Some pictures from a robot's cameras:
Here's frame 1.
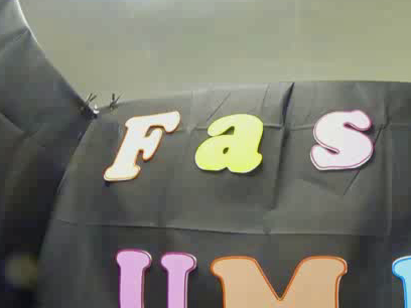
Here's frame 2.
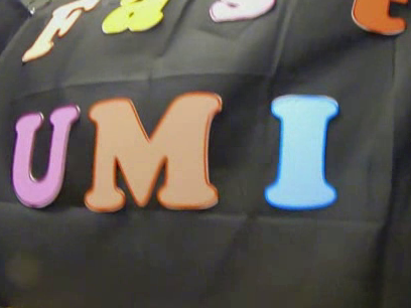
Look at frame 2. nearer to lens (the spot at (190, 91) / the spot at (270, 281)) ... spot at (270, 281)
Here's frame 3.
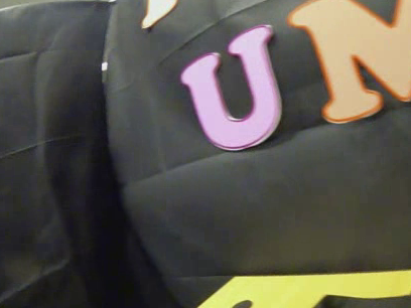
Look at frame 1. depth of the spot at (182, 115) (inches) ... 51
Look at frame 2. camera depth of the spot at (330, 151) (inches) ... 29
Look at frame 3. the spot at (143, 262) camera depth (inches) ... 46
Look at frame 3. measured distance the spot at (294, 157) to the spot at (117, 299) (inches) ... 32
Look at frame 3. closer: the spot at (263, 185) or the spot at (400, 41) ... spot at (400, 41)
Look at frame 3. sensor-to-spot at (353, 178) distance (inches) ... 24
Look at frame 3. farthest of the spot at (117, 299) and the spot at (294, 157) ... spot at (117, 299)
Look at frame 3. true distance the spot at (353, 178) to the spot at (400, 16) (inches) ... 15
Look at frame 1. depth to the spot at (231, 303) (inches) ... 30
